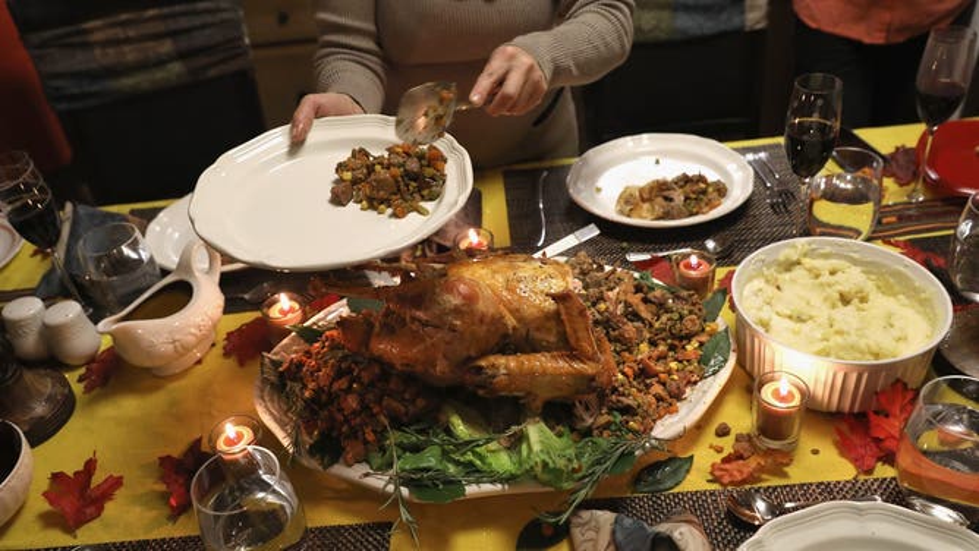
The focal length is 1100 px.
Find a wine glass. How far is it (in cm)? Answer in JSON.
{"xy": [941, 85], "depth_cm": 128.0}
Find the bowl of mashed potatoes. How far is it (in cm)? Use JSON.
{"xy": [837, 317], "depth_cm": 107.9}
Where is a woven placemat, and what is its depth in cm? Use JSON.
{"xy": [736, 223], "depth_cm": 134.4}
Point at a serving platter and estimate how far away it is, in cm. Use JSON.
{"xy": [374, 481], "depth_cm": 101.0}
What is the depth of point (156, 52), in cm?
172.7
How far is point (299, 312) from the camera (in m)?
1.198
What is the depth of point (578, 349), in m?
1.013
